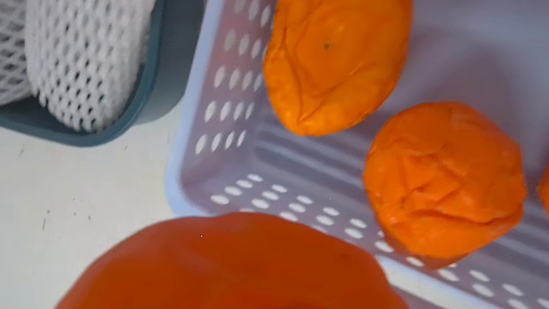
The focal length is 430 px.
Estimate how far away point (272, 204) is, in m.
0.21
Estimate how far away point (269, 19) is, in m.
0.21
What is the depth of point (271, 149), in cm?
25.5
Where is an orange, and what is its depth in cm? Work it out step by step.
Pixel: (442, 179)
Opposite edges: (406, 110), (482, 246)
Apparent size = √((482 − 406)² + (246 − 110)²) = 156 px
Real size ≈ 5.9 cm
Distance from the camera = focal length × real size ÷ apparent size = 430 × 5.9 ÷ 156 = 16.3 cm
